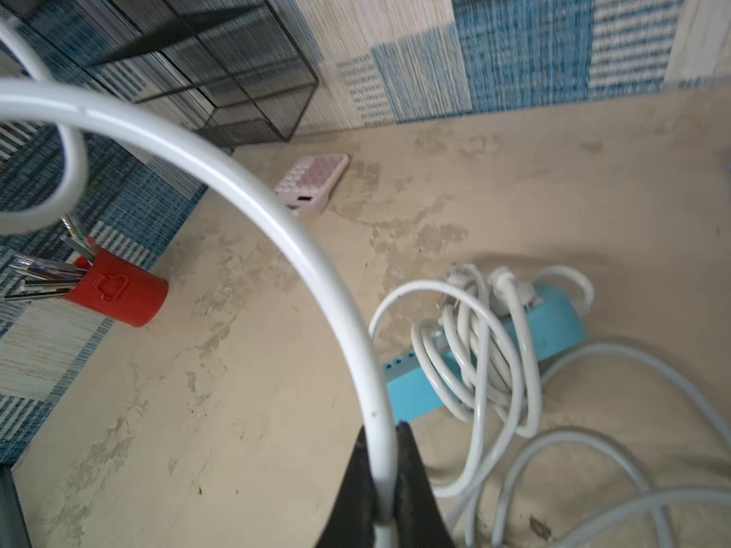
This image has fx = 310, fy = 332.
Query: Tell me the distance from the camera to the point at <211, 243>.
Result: 60.3 centimetres, roughly.
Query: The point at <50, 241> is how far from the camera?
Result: Close to 61.1 centimetres.
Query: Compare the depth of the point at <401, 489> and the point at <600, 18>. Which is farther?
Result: Looks like the point at <600, 18>.
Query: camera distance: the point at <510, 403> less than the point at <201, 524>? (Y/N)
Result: Y
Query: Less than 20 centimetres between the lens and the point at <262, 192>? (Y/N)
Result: Y
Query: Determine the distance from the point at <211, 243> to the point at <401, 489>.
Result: The distance is about 61.9 centimetres.
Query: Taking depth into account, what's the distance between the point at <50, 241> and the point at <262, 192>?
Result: About 78.3 centimetres apart.
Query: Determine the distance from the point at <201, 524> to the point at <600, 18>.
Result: I get 63.1 centimetres.
